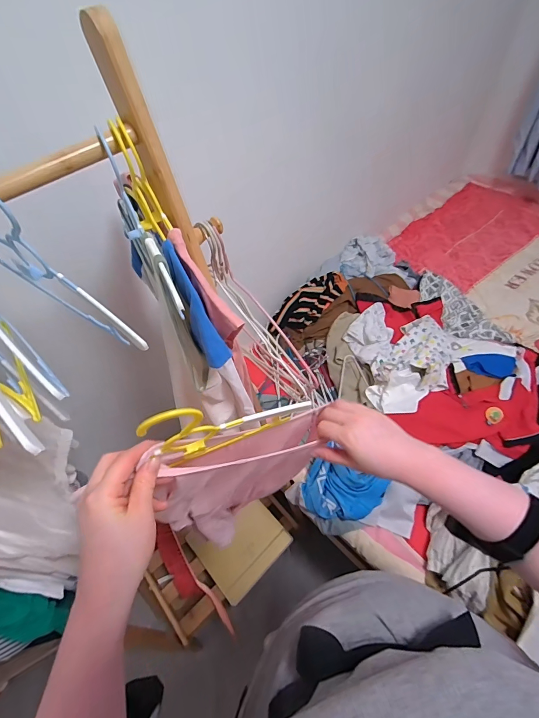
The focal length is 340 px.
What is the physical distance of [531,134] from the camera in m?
1.404

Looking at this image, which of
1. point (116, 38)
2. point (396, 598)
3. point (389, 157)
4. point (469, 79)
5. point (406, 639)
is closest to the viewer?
point (116, 38)

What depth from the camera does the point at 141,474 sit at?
32.5 centimetres

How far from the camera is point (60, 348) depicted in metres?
0.716

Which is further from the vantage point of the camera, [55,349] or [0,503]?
[55,349]

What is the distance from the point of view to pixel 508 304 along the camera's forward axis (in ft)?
4.322

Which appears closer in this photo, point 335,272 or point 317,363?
point 317,363

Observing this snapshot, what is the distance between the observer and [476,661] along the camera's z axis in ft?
0.764

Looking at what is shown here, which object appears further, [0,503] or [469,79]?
[469,79]

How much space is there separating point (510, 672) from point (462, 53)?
7.098 ft

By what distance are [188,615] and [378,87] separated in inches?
102.58

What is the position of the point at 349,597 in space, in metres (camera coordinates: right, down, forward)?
(0.096, 0.284, 0.405)

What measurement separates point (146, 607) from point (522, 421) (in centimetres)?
134.6

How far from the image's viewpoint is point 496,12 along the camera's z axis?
1.336m

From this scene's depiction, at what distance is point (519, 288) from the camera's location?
1347 millimetres

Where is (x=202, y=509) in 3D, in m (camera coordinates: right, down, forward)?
(-0.101, 0.228, 0.516)

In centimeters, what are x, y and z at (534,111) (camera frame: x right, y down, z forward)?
(105.6, -98.9, 135.4)

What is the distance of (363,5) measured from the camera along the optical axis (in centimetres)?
164.1

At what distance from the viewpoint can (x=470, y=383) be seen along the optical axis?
1021 mm

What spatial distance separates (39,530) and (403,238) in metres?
1.659

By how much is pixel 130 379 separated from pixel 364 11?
82.02 inches

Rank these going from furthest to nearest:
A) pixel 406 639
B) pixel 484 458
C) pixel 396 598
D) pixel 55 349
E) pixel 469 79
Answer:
pixel 469 79 > pixel 484 458 > pixel 55 349 > pixel 396 598 > pixel 406 639

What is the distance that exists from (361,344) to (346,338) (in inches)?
2.14
